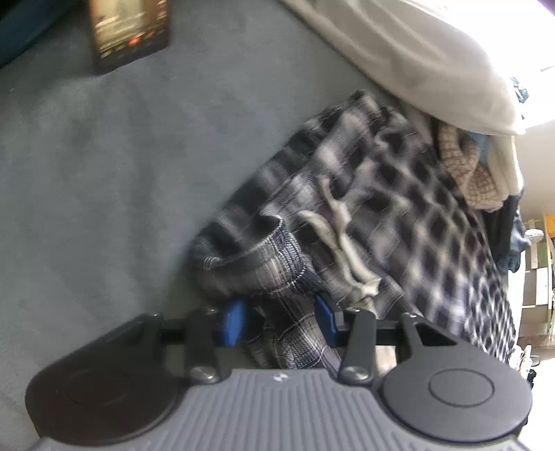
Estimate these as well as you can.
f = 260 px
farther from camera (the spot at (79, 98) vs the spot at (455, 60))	the spot at (455, 60)
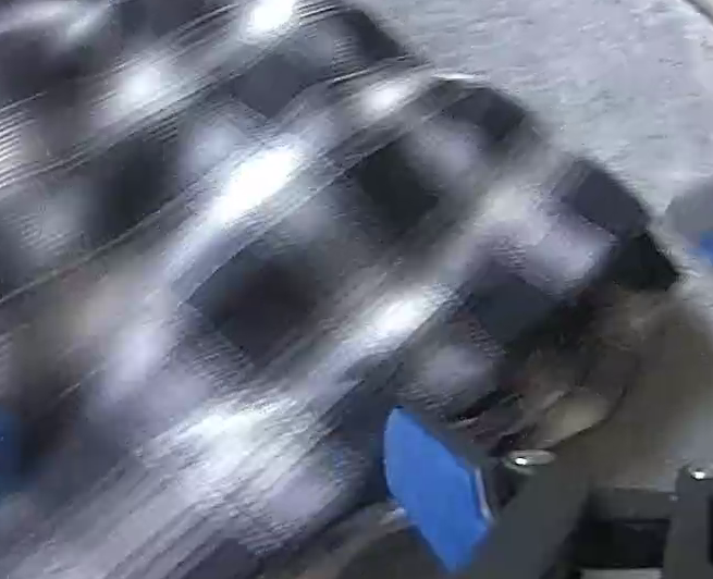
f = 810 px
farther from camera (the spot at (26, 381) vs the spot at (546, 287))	the spot at (546, 287)
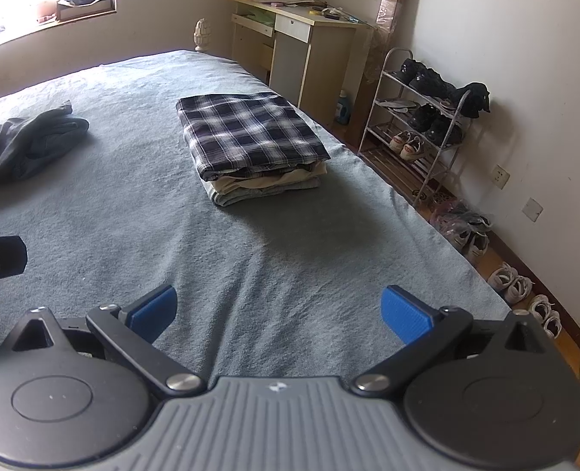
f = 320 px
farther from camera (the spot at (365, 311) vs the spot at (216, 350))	the spot at (365, 311)
